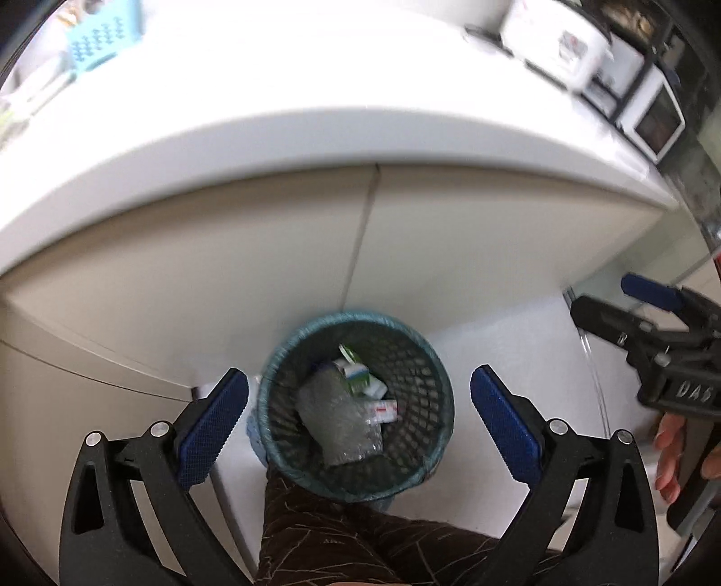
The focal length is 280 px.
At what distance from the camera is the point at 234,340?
1.255 feet

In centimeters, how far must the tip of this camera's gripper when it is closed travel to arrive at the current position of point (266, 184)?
12.1

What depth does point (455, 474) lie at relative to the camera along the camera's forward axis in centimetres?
75.9

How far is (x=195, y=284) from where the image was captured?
0.23m

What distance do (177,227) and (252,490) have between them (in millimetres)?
834

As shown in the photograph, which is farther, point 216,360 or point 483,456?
point 483,456

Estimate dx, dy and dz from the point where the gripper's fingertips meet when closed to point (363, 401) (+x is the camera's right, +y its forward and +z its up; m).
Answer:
(0.011, 0.355, -0.158)

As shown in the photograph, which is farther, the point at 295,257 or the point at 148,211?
the point at 295,257

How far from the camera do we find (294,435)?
0.37m

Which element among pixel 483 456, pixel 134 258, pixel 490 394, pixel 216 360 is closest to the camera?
pixel 490 394

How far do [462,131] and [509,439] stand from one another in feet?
0.50

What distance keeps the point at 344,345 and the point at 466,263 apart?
0.24m

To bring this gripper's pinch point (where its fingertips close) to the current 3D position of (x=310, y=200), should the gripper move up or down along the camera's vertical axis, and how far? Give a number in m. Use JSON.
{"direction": "up", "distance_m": 0.101}

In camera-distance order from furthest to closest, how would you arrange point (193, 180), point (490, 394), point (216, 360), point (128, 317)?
point (216, 360), point (128, 317), point (193, 180), point (490, 394)

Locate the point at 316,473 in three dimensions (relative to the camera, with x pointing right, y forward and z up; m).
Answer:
(-0.058, 0.329, -0.247)

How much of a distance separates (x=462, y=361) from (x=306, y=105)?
38.85 inches

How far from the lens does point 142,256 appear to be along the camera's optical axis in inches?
6.54

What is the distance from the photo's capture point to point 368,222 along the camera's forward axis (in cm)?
22.4

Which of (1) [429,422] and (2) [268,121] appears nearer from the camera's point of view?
(2) [268,121]

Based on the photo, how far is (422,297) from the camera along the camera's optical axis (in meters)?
0.43

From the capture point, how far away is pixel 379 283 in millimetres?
340

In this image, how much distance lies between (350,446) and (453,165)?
0.43 m

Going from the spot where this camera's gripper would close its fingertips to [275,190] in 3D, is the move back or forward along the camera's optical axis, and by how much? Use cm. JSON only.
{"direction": "forward", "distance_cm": 3.3}

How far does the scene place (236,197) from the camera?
157 mm

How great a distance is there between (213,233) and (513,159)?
8.69 inches

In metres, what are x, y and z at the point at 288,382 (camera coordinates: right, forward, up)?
(-0.106, 0.401, -0.131)

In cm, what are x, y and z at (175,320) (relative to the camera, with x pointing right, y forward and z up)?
(-21.5, 27.4, -2.8)
